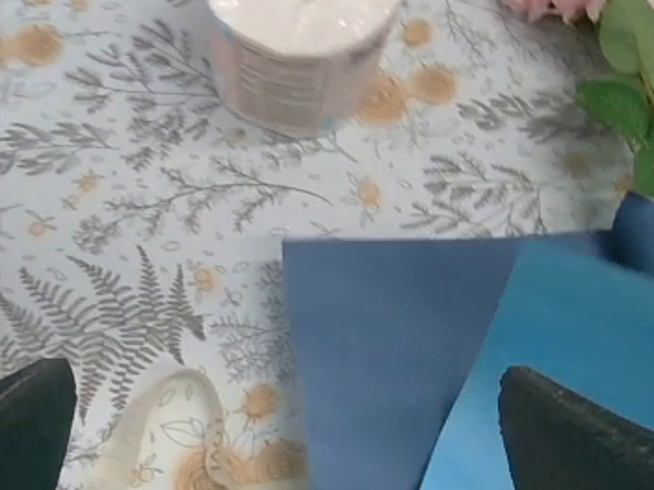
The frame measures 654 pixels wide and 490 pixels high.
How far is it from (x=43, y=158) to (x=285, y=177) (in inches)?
6.01

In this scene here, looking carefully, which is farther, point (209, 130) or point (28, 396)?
point (209, 130)

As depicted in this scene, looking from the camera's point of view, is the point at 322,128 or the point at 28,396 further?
the point at 322,128

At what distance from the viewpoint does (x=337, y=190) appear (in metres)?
0.466

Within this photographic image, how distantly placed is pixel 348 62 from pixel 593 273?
0.190 meters

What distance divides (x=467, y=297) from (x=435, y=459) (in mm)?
106

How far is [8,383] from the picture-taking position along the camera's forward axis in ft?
0.399

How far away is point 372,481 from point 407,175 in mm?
192

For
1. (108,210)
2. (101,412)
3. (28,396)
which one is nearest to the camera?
(28,396)

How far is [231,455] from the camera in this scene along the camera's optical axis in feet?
1.368

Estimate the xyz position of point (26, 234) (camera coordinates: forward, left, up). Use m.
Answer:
(0.441, 0.185, 0.006)

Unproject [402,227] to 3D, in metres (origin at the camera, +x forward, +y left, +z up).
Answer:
(0.464, -0.047, 0.011)

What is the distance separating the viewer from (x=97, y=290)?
0.436m

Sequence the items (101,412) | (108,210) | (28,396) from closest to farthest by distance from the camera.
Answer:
1. (28,396)
2. (101,412)
3. (108,210)

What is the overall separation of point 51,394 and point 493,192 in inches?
15.05

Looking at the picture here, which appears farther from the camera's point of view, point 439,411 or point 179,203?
point 179,203

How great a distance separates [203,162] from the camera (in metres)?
0.463

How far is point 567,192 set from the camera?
0.481 m

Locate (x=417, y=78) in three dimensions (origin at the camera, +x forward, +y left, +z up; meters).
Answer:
(0.492, -0.059, 0.109)

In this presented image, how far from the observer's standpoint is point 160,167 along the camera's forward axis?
459mm

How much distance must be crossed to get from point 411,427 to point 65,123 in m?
0.286

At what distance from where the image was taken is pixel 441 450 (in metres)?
0.405

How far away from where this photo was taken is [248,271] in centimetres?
44.7
